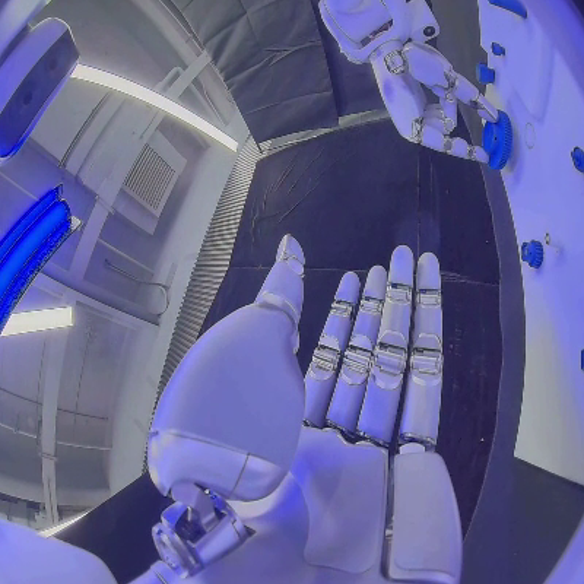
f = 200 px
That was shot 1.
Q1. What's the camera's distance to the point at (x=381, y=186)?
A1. 0.83 m

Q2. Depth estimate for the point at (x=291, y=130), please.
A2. 1.23 m

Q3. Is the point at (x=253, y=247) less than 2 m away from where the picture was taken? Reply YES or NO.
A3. YES

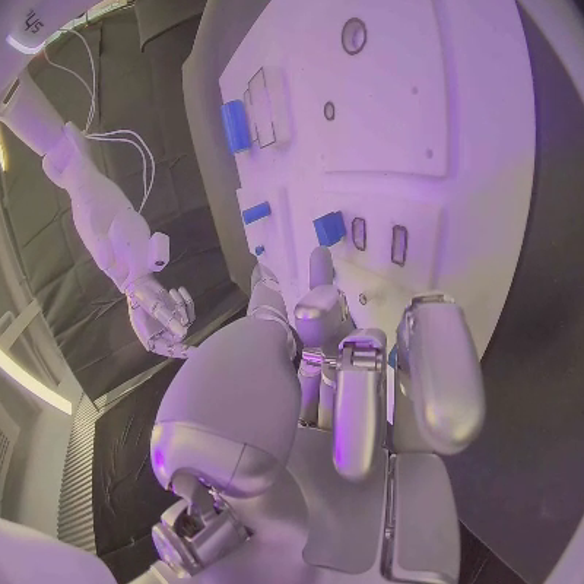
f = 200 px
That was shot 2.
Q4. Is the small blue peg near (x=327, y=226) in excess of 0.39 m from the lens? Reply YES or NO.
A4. NO

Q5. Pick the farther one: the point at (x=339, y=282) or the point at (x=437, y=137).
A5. the point at (x=339, y=282)

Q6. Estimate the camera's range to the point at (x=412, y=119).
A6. 0.09 m

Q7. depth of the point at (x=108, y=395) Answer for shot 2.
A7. 1.00 m

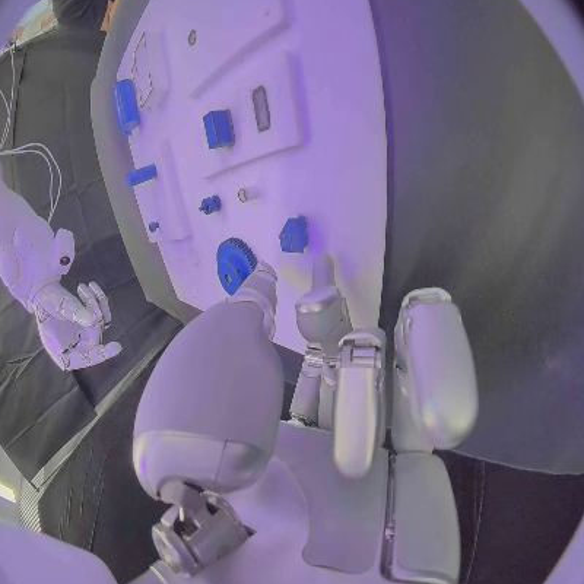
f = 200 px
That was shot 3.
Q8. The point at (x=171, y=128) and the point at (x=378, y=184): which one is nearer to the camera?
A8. the point at (x=378, y=184)

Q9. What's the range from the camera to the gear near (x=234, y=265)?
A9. 0.20 m

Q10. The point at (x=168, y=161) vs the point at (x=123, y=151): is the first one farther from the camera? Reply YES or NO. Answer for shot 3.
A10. NO

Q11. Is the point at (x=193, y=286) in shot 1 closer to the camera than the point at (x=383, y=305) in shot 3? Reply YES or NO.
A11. NO

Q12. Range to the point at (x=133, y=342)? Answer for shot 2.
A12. 1.00 m

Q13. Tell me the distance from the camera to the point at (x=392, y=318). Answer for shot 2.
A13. 0.17 m

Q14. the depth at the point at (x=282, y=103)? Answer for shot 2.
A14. 0.17 m

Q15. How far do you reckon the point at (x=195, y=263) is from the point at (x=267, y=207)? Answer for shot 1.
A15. 0.76 m

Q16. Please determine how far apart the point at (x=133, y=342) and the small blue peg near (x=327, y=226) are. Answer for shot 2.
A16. 1.36 m

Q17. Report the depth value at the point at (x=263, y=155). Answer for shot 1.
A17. 1.47 m

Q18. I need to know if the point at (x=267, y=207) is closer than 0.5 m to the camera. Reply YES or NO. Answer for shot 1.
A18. NO

